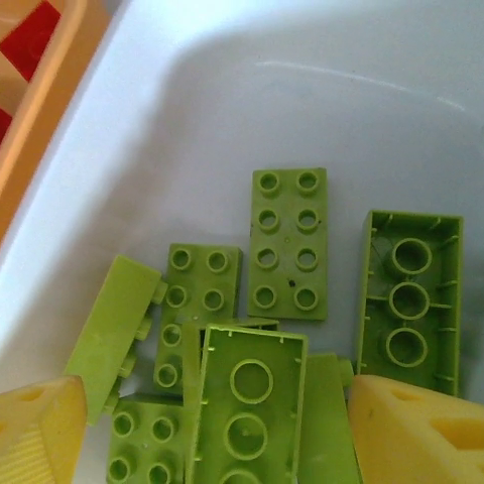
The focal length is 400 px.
In a horizontally flipped print of this photo, which half, left or right, should you tell a friend to check for the part of the white rounded plastic tray at (408, 96)?
left
In normalised coordinates running from -1 at the left edge to +1 at the right edge, is the white rounded plastic tray at (408, 96)'s horizontal coordinate positive or negative?
positive
